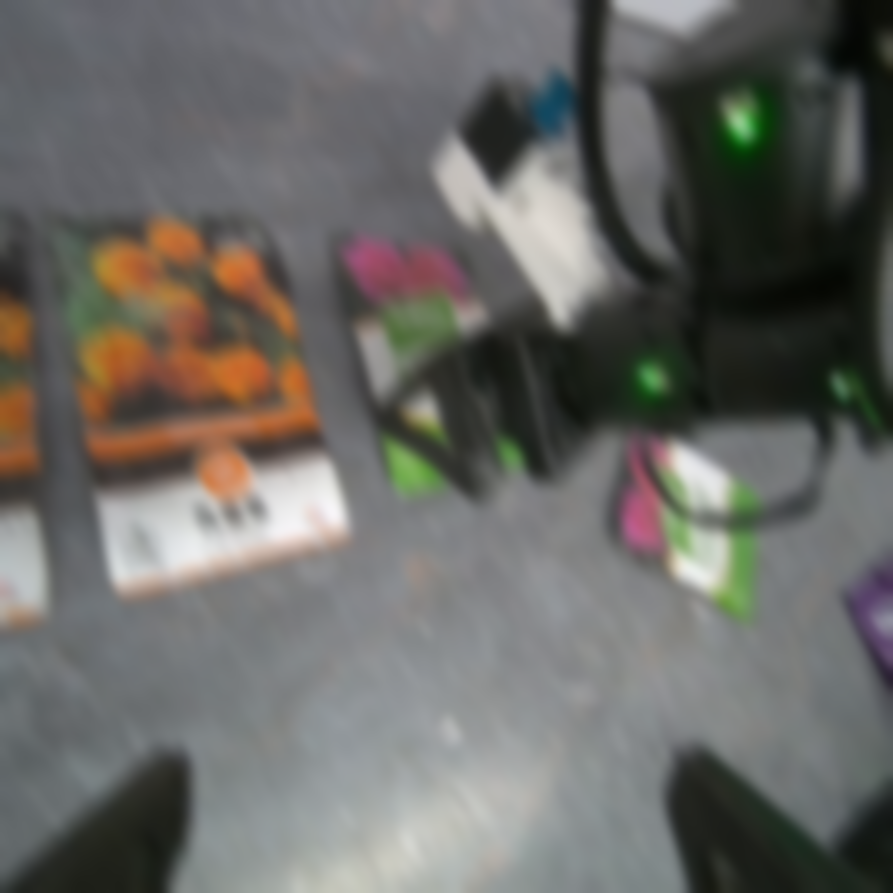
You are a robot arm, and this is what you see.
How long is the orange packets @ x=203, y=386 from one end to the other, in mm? 173
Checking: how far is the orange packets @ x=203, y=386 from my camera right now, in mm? 262
